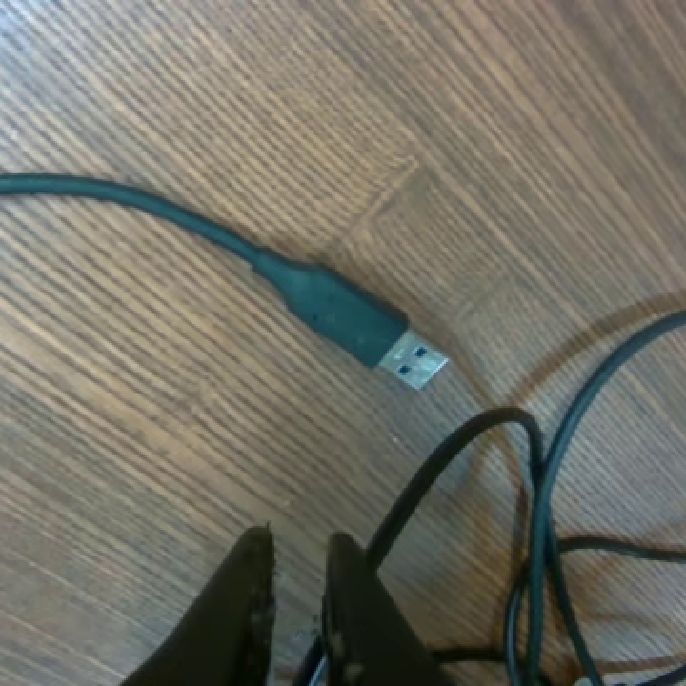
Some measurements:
Please estimate how far the USB plug at pixel (345,313) lies ahead of the gripper tips along its pointing axis. [centimetres]
5.9
vertical gripper-frame offset to the USB plug at pixel (345,313)? [centimetres] Positive means down.
-1.7
Sideways distance, fingertips to the USB plug at pixel (345,313)? [centimetres] Use signs: + is right.
1.0
